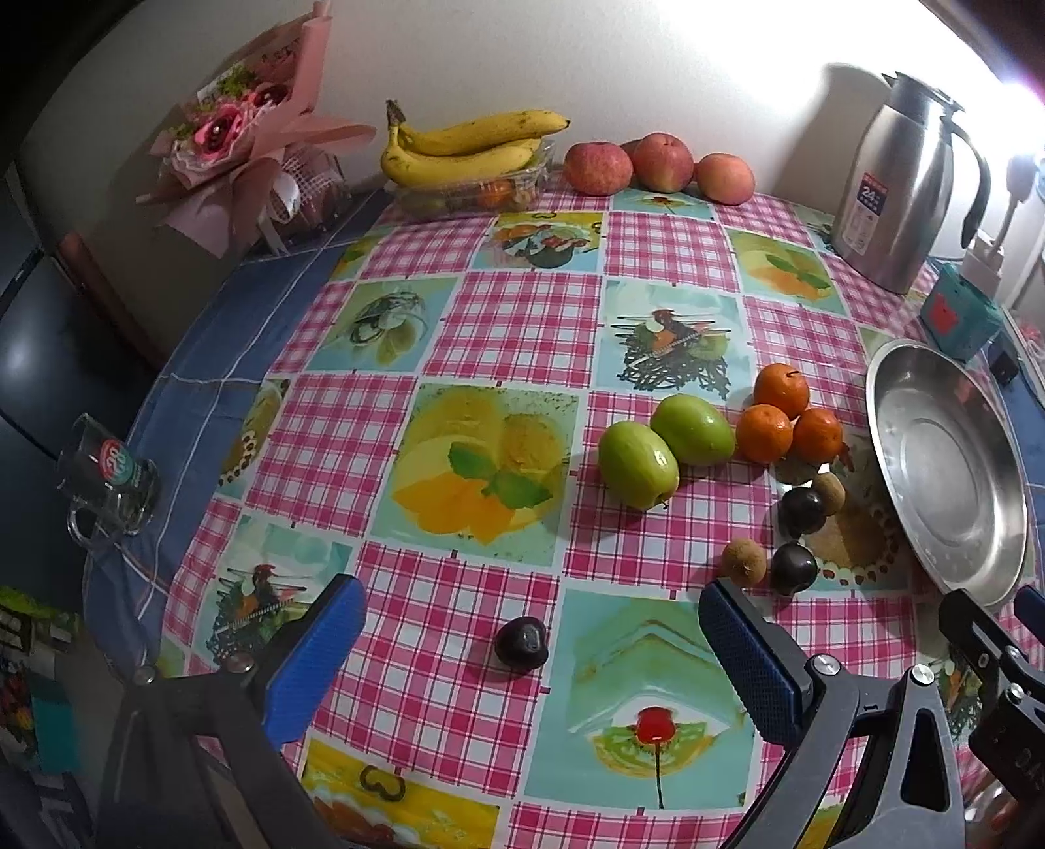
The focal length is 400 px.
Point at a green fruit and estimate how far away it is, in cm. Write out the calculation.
Pixel: (637, 464)
Opposite edges: (604, 432), (669, 497)
Size in the image = sqrt((669 - 604)**2 + (497 - 432)**2) = 92 px
Real size ~ 4.9 cm
Depth = focal length * real size / size in the image = 400 * 4.9 / 92 = 21.3 cm
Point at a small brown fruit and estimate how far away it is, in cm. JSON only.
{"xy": [742, 564], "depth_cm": 18.0}
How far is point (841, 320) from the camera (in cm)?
27.4
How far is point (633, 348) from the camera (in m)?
0.280
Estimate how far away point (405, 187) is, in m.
0.360
